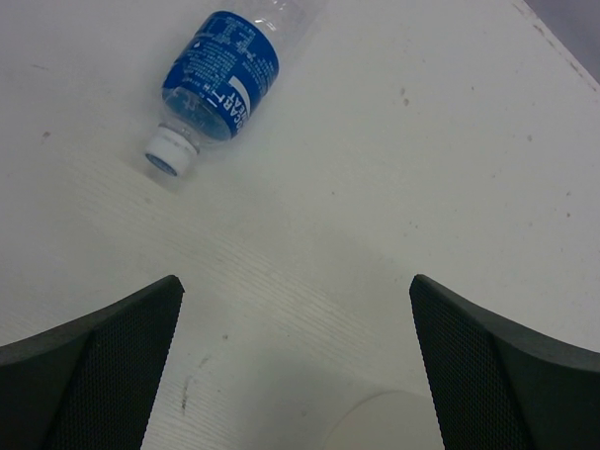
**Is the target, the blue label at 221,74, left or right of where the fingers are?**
Left.

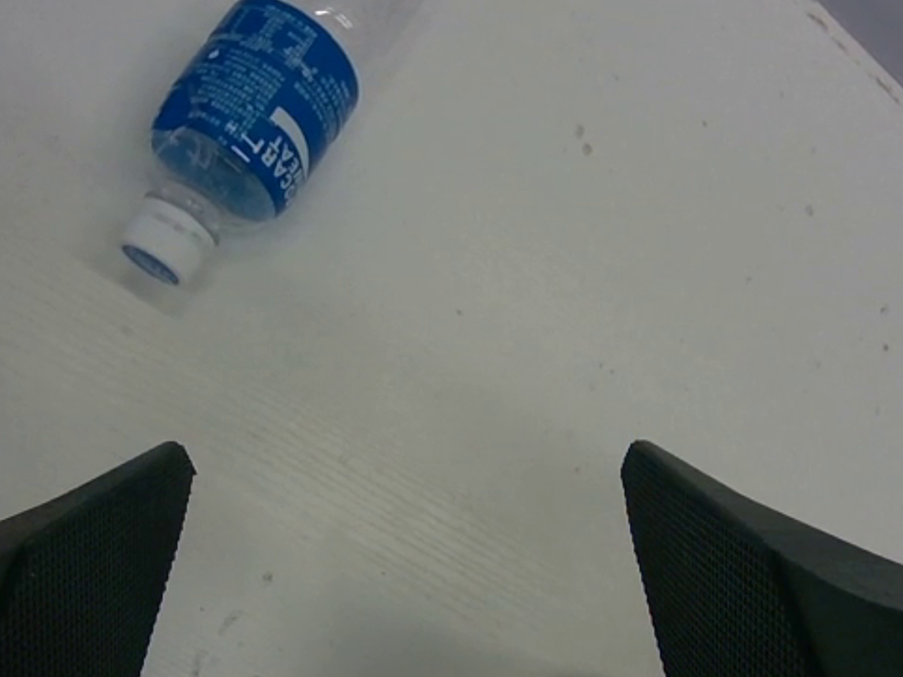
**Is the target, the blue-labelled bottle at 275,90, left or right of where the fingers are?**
Left.

